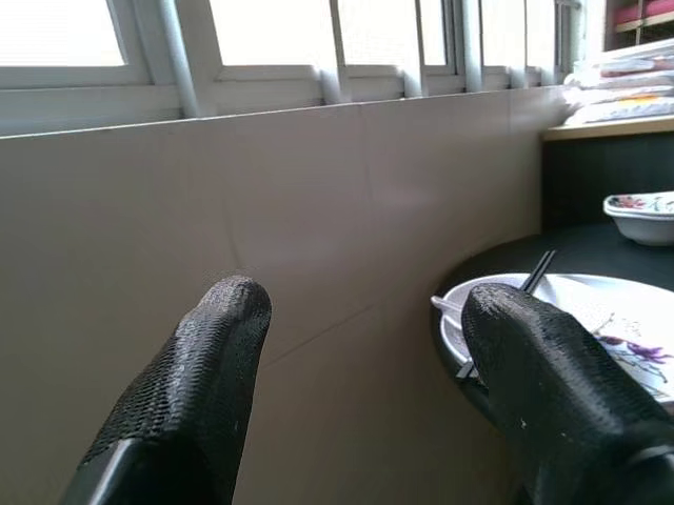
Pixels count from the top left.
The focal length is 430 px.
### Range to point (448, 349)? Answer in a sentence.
The image puts point (448, 349) at a depth of 14.8 in.

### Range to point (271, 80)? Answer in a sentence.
The image puts point (271, 80) at a depth of 19.2 in.

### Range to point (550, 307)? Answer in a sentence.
The image puts point (550, 307) at a depth of 3.2 in.

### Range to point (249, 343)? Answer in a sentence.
The image puts point (249, 343) at a depth of 3.3 in.

